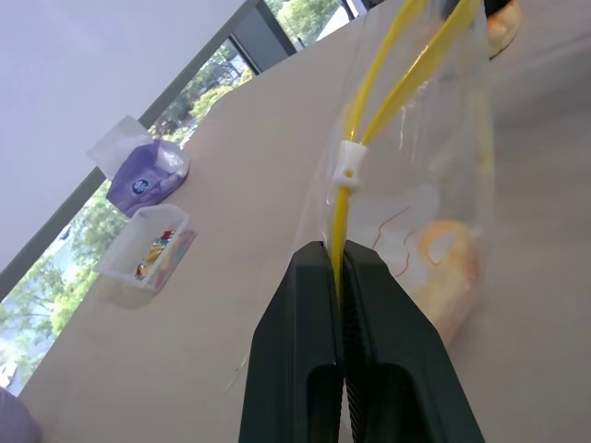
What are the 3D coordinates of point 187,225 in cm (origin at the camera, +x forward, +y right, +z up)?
(47.3, -14.2, 0.0)

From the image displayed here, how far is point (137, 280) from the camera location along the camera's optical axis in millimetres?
398

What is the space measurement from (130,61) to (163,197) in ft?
1.262

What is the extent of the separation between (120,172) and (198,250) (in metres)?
0.233

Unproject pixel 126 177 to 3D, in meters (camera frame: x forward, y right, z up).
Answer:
(0.551, -0.260, 0.073)

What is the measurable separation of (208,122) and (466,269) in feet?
2.108

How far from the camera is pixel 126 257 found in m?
0.450

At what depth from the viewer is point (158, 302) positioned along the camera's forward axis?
398mm

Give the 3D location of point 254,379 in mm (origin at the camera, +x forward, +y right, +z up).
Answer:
(61, -7, -26)

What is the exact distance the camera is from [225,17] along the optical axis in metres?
1.010

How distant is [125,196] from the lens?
0.557 metres

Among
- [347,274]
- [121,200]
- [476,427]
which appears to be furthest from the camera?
[121,200]

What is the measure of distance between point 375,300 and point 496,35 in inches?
12.27

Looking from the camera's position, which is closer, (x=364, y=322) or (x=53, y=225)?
(x=364, y=322)

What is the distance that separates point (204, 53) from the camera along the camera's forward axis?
92.5 cm

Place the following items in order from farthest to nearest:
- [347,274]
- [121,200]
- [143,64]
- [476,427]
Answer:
[143,64], [121,200], [347,274], [476,427]

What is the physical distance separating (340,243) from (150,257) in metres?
0.407

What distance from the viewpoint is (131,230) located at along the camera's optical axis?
0.466 metres

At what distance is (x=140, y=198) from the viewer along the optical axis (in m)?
0.562

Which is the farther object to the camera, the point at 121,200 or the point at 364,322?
the point at 121,200

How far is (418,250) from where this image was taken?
8.03 inches

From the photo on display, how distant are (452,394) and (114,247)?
0.472 metres

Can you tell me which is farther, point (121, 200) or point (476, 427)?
point (121, 200)
